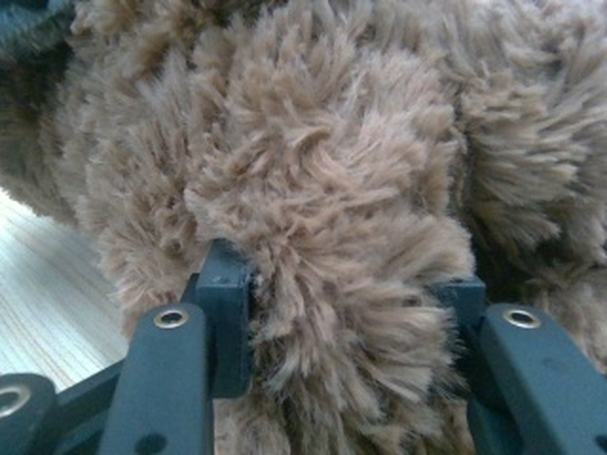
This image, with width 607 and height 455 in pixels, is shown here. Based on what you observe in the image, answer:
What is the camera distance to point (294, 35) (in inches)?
3.25

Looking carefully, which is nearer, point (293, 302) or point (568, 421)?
point (568, 421)

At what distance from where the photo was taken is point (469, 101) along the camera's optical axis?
83 mm

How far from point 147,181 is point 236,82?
3.2 cm

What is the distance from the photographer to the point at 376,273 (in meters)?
0.074

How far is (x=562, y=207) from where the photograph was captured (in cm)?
8.8

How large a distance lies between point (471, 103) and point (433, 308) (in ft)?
0.136

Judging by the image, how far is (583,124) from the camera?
81 mm

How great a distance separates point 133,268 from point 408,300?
6.4 cm

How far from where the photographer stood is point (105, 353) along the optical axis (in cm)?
16.0

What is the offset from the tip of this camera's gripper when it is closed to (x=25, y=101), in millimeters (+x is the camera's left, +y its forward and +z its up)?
(108, 37, 54)

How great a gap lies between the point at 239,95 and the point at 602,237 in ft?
0.262

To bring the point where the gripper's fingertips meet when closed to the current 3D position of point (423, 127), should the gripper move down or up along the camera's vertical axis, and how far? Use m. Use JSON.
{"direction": "up", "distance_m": 0.025}

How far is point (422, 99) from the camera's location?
80 mm

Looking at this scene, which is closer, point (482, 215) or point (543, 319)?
point (543, 319)

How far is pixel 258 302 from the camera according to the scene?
0.250 ft

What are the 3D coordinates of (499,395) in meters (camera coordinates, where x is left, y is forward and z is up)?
(-0.031, 0.066, -0.027)

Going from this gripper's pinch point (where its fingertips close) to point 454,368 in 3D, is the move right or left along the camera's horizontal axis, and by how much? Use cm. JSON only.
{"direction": "right", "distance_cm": 2.3}

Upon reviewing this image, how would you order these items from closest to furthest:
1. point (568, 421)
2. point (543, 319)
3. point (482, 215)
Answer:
point (568, 421) → point (543, 319) → point (482, 215)

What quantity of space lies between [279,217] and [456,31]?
5.1 centimetres

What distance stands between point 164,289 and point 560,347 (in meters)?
0.077

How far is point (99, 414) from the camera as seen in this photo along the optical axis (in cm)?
6.2

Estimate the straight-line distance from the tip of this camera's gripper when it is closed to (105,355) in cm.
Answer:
10.4

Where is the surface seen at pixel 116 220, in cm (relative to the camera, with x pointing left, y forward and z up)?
(4.7, 10.2, 0.2)

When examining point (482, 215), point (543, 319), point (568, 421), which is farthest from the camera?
point (482, 215)

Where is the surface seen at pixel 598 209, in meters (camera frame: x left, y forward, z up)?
(-0.060, 0.086, 0.004)

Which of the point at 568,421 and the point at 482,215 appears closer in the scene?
the point at 568,421
